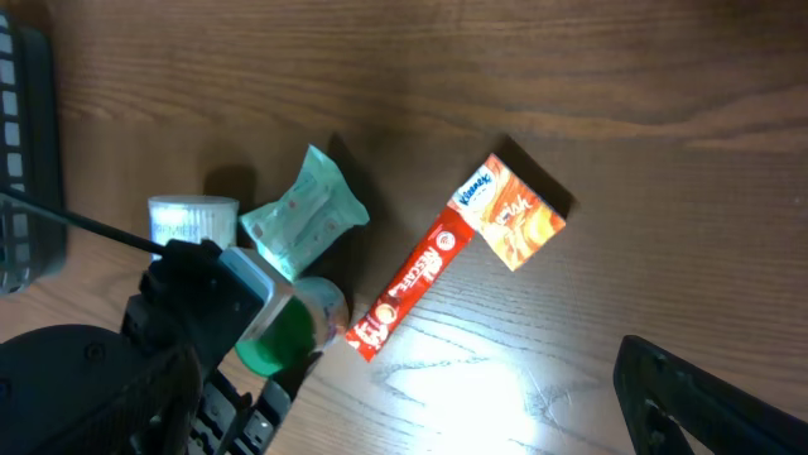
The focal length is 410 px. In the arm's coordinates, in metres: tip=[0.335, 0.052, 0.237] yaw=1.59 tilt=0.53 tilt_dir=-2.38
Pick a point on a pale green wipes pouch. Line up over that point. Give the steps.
Pale green wipes pouch: at (296, 226)
Where the gripper would land: (511, 261)
Error right in the image ~ -0.187 m
Error up in the image ~ 0.020 m
Image right, in the arm's axes = (cos(yaw), sin(yaw)) = (cos(1.59), sin(1.59)) = (-0.019, 1.000)
Image up, in the arm's axes = (-sin(yaw), cos(yaw)) = (-1.000, -0.019)
Move = error right * image right + error up * image up = -0.187 * (-0.019, 1.000) + 0.020 * (-1.000, -0.019) = (-0.016, -0.187) m
New position = tip + move = (0.335, 0.052) + (-0.016, -0.187) = (0.319, -0.135) m
Length of the move = sqrt((-0.016)**2 + (-0.187)**2) = 0.188 m
Lined up before the move (within 0.02 m)? 0.188 >= 0.02, so no
